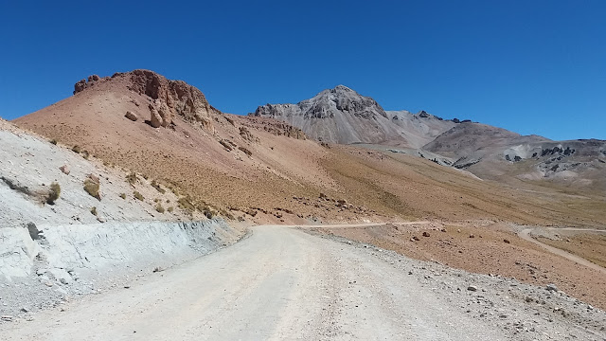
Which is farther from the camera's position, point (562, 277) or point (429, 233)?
point (429, 233)

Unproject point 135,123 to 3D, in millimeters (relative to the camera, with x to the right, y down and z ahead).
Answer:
(-22388, -6279, 50344)

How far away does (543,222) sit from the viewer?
7856cm

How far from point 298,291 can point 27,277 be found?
6.47 meters

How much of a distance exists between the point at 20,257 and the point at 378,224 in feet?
114

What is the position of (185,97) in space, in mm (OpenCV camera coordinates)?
(-21978, -13681, 70062)

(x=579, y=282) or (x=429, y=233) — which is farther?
(x=429, y=233)

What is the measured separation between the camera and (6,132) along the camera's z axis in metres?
13.9

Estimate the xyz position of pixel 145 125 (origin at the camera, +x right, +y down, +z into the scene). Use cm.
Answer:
(-2166, -618, 5162)

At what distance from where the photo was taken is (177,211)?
66.0 feet

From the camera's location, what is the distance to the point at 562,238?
186ft

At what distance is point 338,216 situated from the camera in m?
46.7

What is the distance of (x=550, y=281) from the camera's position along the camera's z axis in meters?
21.9

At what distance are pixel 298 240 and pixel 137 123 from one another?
36.8 meters

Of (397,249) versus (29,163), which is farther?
(397,249)

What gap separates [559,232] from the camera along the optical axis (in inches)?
2520

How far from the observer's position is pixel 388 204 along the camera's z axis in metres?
66.8

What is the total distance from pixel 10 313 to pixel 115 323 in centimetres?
208

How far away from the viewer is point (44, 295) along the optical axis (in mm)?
8336

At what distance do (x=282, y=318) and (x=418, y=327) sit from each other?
2.88 metres

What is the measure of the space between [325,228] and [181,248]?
19.5m

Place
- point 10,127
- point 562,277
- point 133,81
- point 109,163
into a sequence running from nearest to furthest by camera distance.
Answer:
point 10,127, point 109,163, point 562,277, point 133,81

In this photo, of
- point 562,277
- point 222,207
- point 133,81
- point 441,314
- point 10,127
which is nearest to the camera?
point 441,314
